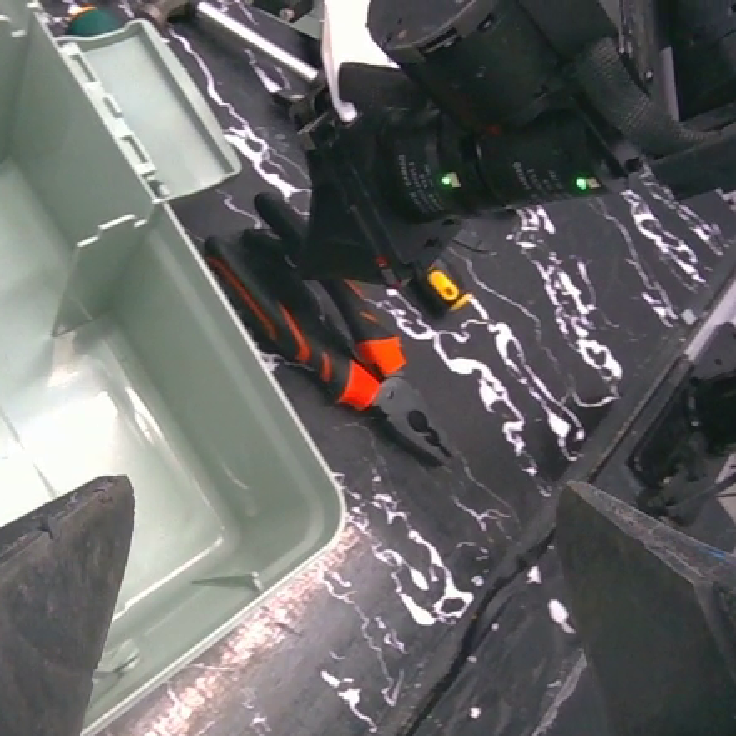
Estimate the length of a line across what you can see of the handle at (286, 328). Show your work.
Physical span ~ 13.5 cm
Edge pixels: (204, 250), (368, 406)
Span in the image = sqrt((368 - 204)**2 + (406 - 250)**2) = 226 px
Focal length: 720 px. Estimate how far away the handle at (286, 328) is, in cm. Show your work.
Distance from the camera = focal length * physical span / span in the image = 720 * 13.5 / 226 = 43.0 cm
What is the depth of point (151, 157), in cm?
33.2
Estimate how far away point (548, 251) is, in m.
0.566
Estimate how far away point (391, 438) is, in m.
0.455
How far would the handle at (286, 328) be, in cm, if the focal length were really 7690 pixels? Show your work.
Distance from the camera = focal length * physical span / span in the image = 7690 * 13.5 / 226 = 459.4 cm
